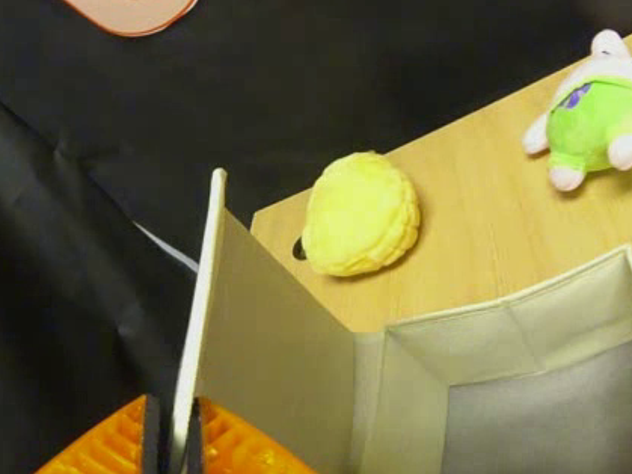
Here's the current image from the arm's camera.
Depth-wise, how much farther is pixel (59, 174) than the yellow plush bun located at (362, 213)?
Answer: 0.347 metres
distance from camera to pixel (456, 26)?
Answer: 0.679 metres
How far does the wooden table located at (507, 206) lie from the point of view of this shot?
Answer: 0.575 metres
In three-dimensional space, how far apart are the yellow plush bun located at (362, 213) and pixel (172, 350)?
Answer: 0.698 metres
